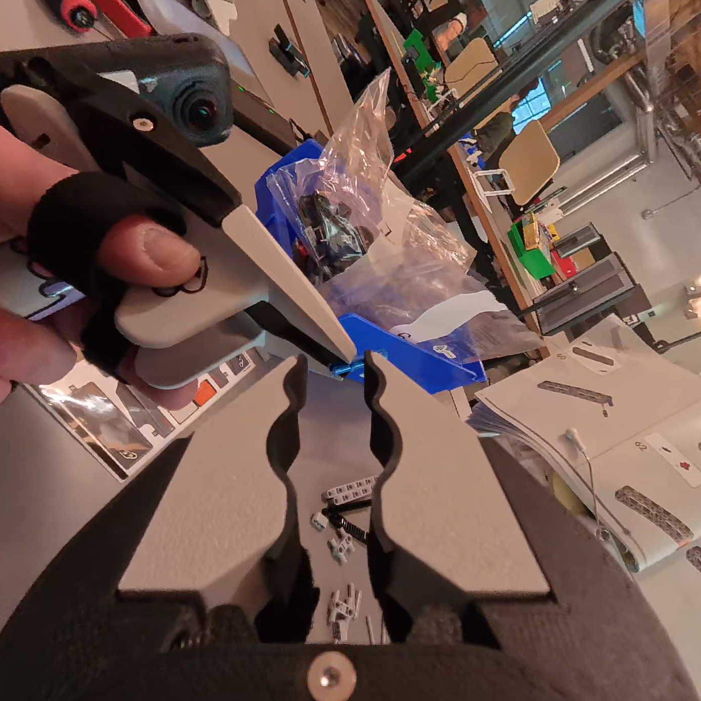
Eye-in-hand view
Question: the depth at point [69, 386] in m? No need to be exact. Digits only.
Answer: 0.24

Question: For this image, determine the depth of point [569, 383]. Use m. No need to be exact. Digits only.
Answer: 0.45

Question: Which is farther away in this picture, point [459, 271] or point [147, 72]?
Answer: point [459, 271]

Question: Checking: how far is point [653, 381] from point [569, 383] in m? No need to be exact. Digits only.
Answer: 0.08

